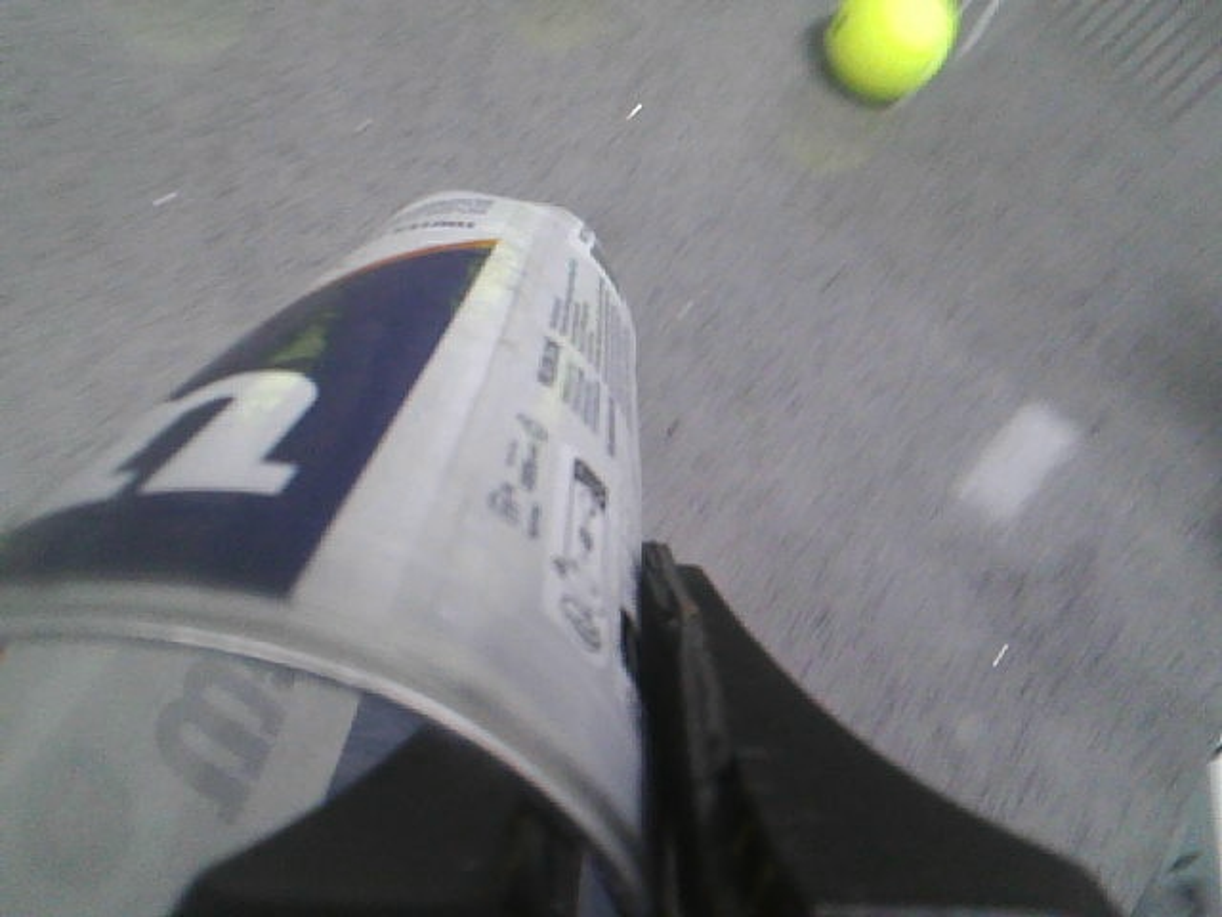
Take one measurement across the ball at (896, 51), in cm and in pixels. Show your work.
Real span ≈ 6.4 cm
Endpoints: (825, 51), (949, 51)
Span in the image = 949 - 825 = 124 px
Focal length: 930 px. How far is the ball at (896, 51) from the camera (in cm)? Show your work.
Distance from the camera = focal length * real span / span in the image = 930 * 6.4 / 124 = 48.0 cm
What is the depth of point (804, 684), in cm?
34.5
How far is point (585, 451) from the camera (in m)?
0.119
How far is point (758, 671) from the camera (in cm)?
9.1
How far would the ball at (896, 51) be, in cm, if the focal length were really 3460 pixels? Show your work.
Distance from the camera = focal length * real span / span in the image = 3460 * 6.4 / 124 = 178.6 cm
